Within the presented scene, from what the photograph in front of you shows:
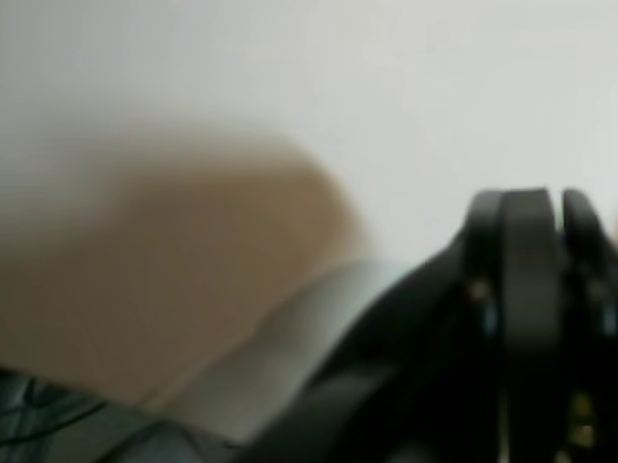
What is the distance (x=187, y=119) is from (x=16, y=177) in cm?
3.8

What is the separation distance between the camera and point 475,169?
15.7 cm

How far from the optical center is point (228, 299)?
167 millimetres

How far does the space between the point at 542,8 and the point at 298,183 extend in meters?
0.066

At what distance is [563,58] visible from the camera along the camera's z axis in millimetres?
154

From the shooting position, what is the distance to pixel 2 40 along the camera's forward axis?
18.6cm

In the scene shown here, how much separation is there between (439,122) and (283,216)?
0.129 feet

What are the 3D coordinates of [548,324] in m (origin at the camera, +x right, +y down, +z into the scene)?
(0.030, 0.012, 0.090)

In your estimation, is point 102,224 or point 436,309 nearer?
point 436,309

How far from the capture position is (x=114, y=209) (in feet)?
0.575

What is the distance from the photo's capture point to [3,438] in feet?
2.994

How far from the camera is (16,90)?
0.602 feet

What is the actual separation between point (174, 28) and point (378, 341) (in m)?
0.110

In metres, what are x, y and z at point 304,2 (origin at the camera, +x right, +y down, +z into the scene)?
(0.000, -0.050, 0.170)

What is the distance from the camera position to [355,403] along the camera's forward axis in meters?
0.079

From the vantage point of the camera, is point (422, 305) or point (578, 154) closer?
point (422, 305)

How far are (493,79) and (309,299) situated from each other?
62mm

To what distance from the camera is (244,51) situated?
172 mm

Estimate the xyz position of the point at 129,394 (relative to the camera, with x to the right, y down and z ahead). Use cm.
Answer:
(-3.6, 3.5, 16.9)

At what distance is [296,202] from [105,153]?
4.3cm
